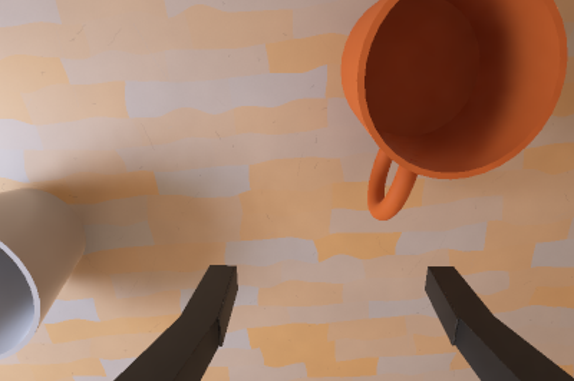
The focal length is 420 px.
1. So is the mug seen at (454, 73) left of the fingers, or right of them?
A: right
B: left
A
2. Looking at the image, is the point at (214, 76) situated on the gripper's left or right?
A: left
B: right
A
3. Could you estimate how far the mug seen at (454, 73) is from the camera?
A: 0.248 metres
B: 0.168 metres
A
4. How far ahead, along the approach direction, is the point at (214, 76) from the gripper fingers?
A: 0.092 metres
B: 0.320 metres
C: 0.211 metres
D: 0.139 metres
D
